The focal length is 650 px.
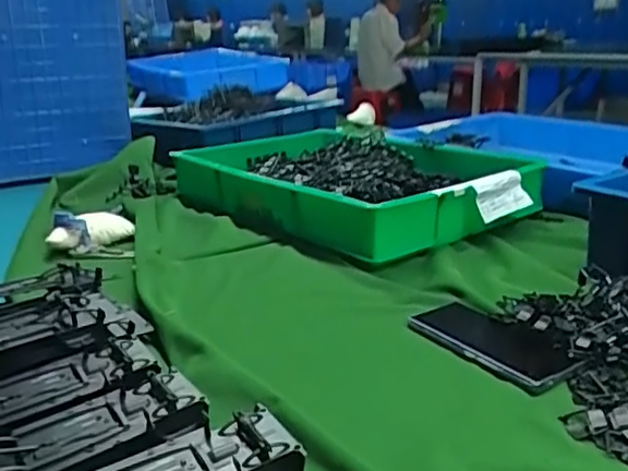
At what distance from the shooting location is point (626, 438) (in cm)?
45.9

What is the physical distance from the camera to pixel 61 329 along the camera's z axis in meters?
0.594

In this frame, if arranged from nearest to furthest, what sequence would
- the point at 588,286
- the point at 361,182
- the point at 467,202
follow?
the point at 588,286 < the point at 467,202 < the point at 361,182

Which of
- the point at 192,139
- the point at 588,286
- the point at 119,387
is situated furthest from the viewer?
the point at 192,139

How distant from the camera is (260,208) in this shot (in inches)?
36.37

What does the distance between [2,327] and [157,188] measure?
564mm

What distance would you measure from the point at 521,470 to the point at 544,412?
69mm

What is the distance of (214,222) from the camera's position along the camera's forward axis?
951 mm

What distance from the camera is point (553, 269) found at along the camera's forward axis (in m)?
0.767

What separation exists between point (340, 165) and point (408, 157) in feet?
0.356

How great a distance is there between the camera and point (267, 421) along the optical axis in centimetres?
46.7

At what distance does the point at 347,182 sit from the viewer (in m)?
0.950

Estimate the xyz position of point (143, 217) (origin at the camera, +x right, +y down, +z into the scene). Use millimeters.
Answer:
(-247, -26, 944)

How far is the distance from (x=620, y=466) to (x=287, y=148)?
2.538ft

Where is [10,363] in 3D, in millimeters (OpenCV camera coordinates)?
(-256, 108, 549)

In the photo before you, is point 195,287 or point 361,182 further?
point 361,182

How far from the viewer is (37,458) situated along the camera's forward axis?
0.447m

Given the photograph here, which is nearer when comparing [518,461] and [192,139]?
[518,461]

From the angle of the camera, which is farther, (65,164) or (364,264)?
(65,164)

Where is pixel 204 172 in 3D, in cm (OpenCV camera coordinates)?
(-16.5, -9.5, 98.4)

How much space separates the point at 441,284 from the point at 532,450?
26.6cm

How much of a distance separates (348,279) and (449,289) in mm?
123

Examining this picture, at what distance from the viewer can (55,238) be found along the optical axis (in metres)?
0.870
